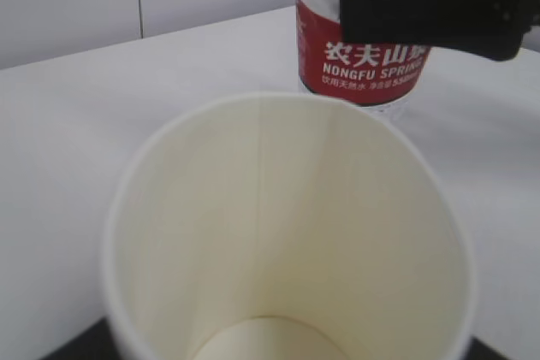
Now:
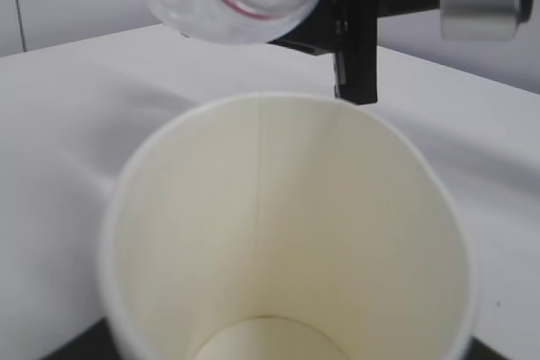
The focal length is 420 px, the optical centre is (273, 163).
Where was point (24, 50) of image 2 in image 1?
[141, 36]
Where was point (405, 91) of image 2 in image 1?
[510, 79]
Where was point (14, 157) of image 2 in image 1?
[150, 130]
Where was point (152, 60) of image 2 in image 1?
[254, 47]
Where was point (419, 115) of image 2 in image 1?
[530, 103]
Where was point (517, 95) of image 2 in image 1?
out of view
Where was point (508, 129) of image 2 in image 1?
out of view
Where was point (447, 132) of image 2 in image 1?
out of view
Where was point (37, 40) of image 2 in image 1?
[152, 29]
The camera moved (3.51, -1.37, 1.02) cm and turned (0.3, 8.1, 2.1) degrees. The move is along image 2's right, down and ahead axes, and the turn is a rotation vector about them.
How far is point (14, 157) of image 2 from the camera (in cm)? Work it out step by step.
Same point in image 1: (150, 130)
Lens distortion: small
Corrected for the turn = (150, 130) rotated by (-0.3, -8.1, -2.1) degrees = (81, 136)
Parallax in x = 81 - 14 = 67 px
Pixels from centre = 81 - 273 = -192 px
Depth = (focal length * move right - pixels from centre * move ahead) / parallax = (420 * 3.51 - (-192) * 1.02) / 67 = (1474.2 - (-195.84)) / 67 = 1670.04 / 67 = 24.9 cm
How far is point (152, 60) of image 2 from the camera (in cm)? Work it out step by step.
Same point in image 1: (254, 47)
Lens distortion: small
Corrected for the turn = (254, 47) rotated by (-0.3, -8.1, -2.1) degrees = (189, 49)
Parallax in x = 189 - 152 = 37 px
Pixels from centre = 189 - 273 = -84 px
Depth = (focal length * move right - pixels from centre * move ahead) / parallax = (420 * 3.51 - (-84) * 1.02) / 37 = (1474.2 - (-85.68)) / 37 = 1559.88 / 37 = 42.2 cm
